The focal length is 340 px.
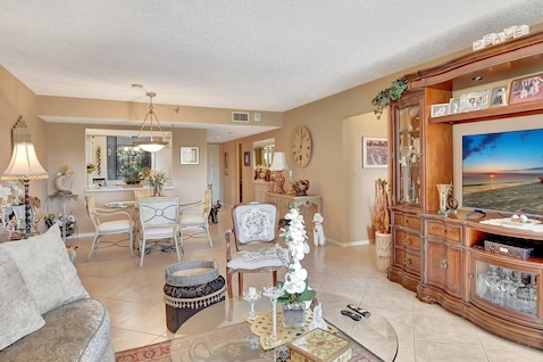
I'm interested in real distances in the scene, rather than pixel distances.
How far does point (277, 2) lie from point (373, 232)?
13.8 feet

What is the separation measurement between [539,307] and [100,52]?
4338mm

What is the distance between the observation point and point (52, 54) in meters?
3.56

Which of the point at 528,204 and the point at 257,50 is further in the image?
the point at 257,50

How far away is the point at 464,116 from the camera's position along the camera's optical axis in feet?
9.37

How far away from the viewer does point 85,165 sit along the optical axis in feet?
22.0

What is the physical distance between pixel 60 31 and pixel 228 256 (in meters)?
2.38

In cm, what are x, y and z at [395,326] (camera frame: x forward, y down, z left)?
(272, 118, -103)

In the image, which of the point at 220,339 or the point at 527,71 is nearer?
the point at 220,339

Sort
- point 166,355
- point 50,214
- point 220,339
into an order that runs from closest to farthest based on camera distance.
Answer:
point 220,339 → point 166,355 → point 50,214

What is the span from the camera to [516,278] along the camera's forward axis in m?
2.40

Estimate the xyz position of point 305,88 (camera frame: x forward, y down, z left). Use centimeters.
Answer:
(490, -137, -51)

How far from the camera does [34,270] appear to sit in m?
2.10

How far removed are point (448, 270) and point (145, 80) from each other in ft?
13.6

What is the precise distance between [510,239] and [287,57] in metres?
2.67

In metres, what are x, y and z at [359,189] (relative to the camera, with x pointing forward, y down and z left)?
(5.39, 0.13, -1.45)

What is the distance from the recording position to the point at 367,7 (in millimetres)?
2328

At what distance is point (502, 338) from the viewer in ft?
7.94

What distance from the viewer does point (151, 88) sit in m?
4.95

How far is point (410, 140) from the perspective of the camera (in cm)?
351

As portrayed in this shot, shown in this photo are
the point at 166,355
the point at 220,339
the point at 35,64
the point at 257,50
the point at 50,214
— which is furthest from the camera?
the point at 50,214

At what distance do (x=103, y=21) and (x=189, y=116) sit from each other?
3.65 m

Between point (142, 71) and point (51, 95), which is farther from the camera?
point (51, 95)
